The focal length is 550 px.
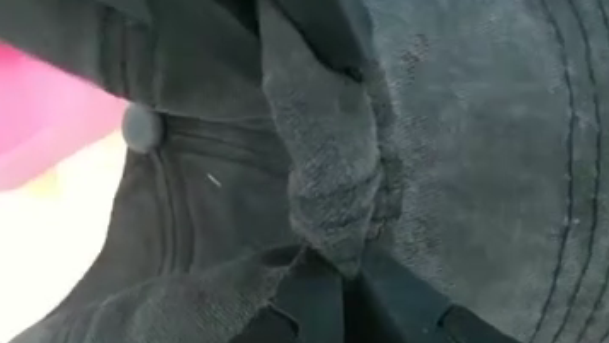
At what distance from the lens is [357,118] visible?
0.099 m

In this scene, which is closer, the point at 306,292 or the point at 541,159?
the point at 306,292

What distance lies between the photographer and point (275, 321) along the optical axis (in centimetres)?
7.1

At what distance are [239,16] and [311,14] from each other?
0.042ft

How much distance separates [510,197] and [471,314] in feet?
0.152

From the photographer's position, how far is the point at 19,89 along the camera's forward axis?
0.387 meters

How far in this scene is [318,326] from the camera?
0.070m

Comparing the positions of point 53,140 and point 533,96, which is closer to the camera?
point 533,96

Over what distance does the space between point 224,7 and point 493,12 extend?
0.054 metres

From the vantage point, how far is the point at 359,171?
9.5cm

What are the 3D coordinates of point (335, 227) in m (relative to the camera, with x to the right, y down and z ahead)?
(0.005, 0.010, 0.095)

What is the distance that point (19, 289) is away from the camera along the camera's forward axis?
37.2cm

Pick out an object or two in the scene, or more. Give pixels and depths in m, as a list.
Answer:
- dark hat (328, 212): 0.095 m

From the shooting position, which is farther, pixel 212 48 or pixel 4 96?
pixel 4 96

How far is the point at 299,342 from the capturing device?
66mm

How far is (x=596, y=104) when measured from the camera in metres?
0.111

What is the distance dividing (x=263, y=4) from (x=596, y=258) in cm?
8.3

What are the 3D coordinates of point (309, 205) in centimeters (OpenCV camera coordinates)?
(0.1, 0.6, 9.5)
